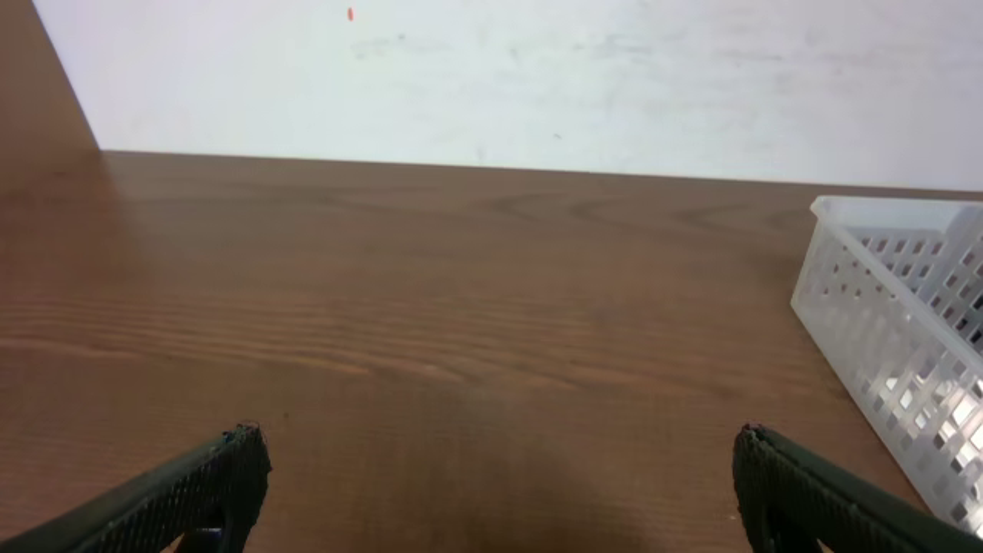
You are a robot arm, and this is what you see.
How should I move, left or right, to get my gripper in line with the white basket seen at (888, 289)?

right

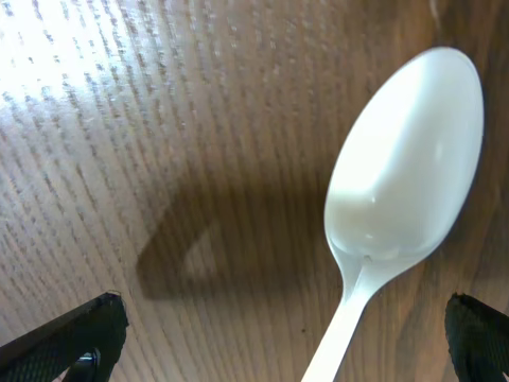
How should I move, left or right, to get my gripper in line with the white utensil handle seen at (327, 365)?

right

